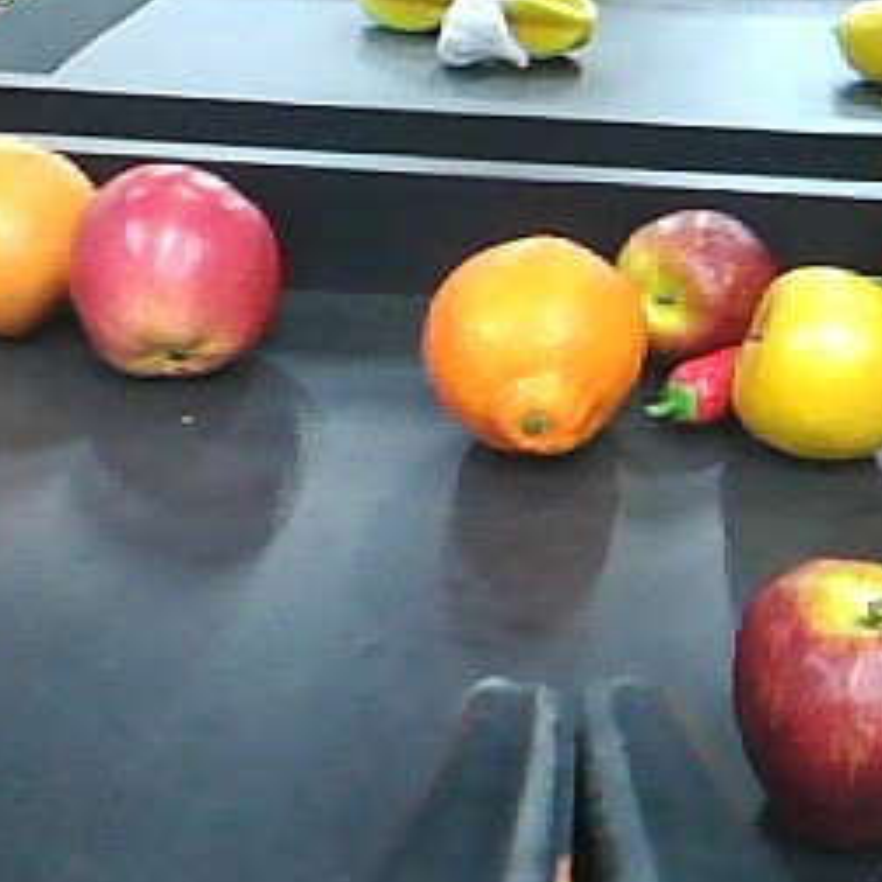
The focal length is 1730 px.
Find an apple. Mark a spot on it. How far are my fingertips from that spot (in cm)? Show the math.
Where the fingertips would meet: pixel (578, 809), depth: about 12.0 cm
Apple: pixel (852, 698), depth: about 49.3 cm
Forward = object depth - fingertip depth = 49.3 - 12.0 = 37.3 cm
Right of the fingertips: about 7.8 cm
Down from the fingertips: about 6.1 cm
Total distance = sqrt(forward^2 + right^2 + down^2) = sqrt(37.3^2 + 7.8^2 + 6.1^2) = 38.6 cm
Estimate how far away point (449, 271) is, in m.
0.912
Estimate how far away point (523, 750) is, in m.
0.104
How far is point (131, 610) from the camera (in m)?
0.636
